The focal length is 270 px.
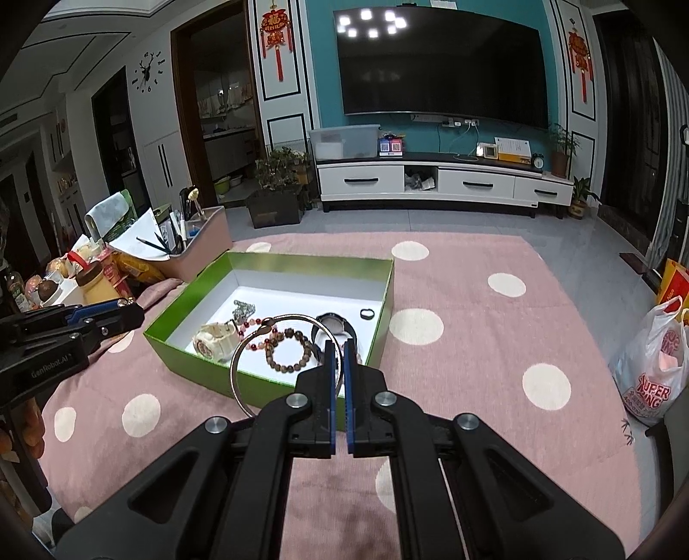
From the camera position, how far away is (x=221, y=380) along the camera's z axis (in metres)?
0.240

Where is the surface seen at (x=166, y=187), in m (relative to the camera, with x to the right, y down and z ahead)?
(-1.951, -1.031, 2.368)

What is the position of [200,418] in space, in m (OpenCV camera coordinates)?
(-0.161, 0.159, 0.242)

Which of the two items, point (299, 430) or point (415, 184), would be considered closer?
point (299, 430)

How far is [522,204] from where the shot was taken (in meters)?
1.596

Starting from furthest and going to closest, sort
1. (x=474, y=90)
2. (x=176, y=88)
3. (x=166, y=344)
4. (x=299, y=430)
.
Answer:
(x=176, y=88) > (x=474, y=90) > (x=166, y=344) > (x=299, y=430)

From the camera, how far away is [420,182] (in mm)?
1757

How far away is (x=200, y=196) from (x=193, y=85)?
1262mm

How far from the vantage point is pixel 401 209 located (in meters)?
1.872

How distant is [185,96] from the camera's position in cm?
182.4

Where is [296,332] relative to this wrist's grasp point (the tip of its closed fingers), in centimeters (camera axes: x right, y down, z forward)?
(-5.9, 3.2, 20.8)

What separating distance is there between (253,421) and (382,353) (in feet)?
0.821

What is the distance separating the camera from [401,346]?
12.31 inches

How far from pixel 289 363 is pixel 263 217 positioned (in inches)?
67.37

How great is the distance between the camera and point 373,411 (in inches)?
3.03

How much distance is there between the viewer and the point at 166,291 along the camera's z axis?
45.5 cm

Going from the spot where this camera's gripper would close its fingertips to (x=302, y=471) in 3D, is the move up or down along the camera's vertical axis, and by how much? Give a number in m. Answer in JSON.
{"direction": "down", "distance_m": 0.140}

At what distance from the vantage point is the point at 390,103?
1.618 m

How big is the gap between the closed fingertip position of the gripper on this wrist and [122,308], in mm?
156

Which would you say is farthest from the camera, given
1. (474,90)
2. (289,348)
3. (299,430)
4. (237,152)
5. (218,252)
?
(237,152)

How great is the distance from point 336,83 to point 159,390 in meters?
2.149

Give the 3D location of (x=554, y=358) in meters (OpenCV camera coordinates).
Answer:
(0.276, 0.101, 0.249)

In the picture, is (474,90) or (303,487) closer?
(303,487)

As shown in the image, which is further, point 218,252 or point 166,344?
point 218,252

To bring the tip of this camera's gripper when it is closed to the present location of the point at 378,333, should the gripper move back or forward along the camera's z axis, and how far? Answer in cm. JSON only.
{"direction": "forward", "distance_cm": 12.4}

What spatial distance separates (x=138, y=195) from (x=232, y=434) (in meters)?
4.469

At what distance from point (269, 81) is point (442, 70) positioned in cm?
134.9
